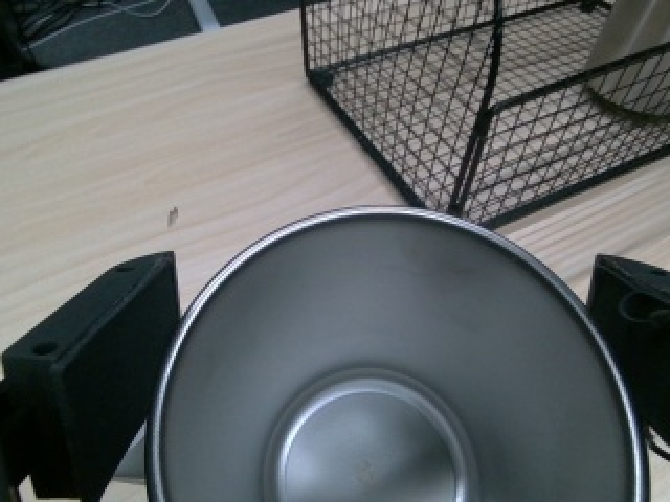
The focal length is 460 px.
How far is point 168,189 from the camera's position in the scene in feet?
1.013

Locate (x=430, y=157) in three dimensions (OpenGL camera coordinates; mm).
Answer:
(68, 66, -322)

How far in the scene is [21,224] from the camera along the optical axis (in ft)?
0.957

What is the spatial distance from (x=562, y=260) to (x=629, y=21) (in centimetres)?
18.1

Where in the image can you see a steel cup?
[398,362]

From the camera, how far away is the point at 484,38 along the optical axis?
0.422 metres

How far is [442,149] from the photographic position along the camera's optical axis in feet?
1.076

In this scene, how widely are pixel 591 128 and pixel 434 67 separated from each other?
0.139 metres

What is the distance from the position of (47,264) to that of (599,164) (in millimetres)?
364

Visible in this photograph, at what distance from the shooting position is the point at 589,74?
0.209m

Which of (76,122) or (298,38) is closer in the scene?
(76,122)

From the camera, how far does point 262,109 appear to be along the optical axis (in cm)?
36.0

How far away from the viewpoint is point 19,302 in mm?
257

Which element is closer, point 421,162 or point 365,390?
point 365,390

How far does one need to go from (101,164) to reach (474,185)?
0.261 metres

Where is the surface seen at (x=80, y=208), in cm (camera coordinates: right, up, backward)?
(-16.7, 2.8, -30.0)

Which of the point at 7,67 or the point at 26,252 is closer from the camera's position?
the point at 26,252

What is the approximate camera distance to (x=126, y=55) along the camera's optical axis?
0.412m
